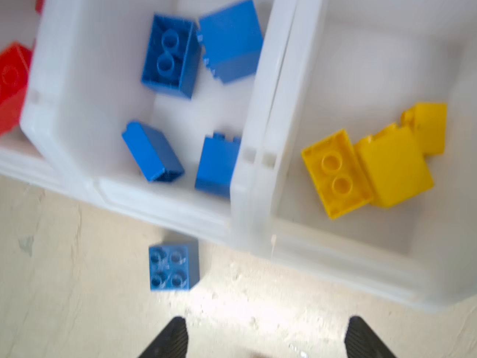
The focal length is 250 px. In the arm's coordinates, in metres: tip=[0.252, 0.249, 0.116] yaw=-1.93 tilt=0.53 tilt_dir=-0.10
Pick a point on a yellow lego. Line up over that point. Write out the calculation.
Yellow lego: at (343, 187)
Where the gripper would land: (283, 267)
Offset right in the picture ≈ 0.042 m
Offset up in the picture ≈ 0.056 m
Picture right, in the arm's axes = (cos(yaw), sin(yaw)) = (cos(-1.93), sin(-1.93)) = (-0.352, -0.936)
Picture up, in the arm's axes = (-sin(yaw), cos(yaw)) = (0.936, -0.352)
Move = offset right · picture right + offset up · picture up = 0.042 · (-0.352, -0.936) + 0.056 · (0.936, -0.352) = (0.038, -0.059) m
Target = tip + move = (0.252, 0.249) + (0.038, -0.059) = (0.290, 0.190) m
Length of the move = √(0.038² + (-0.059)²) = 0.070 m
Lined up already (within 0.02 m)? 0.070 ≥ 0.02, so no
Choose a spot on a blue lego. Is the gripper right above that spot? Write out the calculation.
Blue lego: at (230, 37)
Where the gripper would land: (283, 267)
Offset right in the picture ≈ -0.032 m
Offset up in the picture ≈ 0.151 m
Picture right, in the arm's axes = (cos(yaw), sin(yaw)) = (cos(-1.93), sin(-1.93)) = (-0.352, -0.936)
Picture up, in the arm's axes = (-sin(yaw), cos(yaw)) = (0.936, -0.352)
Move = offset right · picture right + offset up · picture up = -0.032 · (-0.352, -0.936) + 0.151 · (0.936, -0.352) = (0.153, -0.023) m
Target = tip + move = (0.252, 0.249) + (0.153, -0.023) = (0.405, 0.226) m
Length of the move = √(0.153² + (-0.023)²) = 0.155 m
Lined up (within 0.02 m)? 0.155 ≥ 0.02, so no
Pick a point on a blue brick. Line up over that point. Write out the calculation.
Blue brick: at (171, 64)
Where the gripper would land: (283, 267)
Offset right in the picture ≈ -0.082 m
Offset up in the picture ≈ 0.145 m
Picture right, in the arm's axes = (cos(yaw), sin(yaw)) = (cos(-1.93), sin(-1.93)) = (-0.352, -0.936)
Picture up, in the arm's axes = (-sin(yaw), cos(yaw)) = (0.936, -0.352)
Move = offset right · picture right + offset up · picture up = -0.082 · (-0.352, -0.936) + 0.145 · (0.936, -0.352) = (0.165, 0.026) m
Target = tip + move = (0.252, 0.249) + (0.165, 0.026) = (0.417, 0.275) m
Length of the move = √(0.165² + 0.026²) = 0.167 m
Lined up already (within 0.02 m)? 0.167 ≥ 0.02, so no
